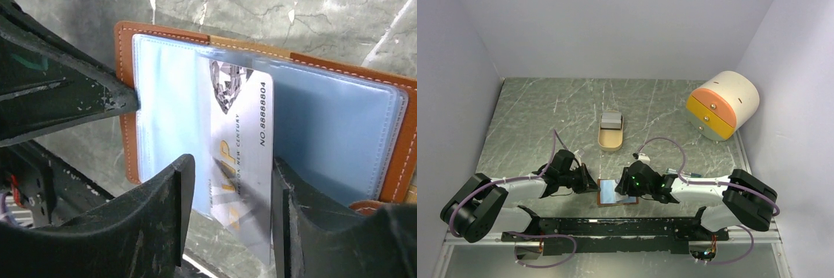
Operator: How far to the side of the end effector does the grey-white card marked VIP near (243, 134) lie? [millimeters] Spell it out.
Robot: Right: six millimetres
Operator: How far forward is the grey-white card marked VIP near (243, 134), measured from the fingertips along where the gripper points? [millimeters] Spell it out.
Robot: Five millimetres
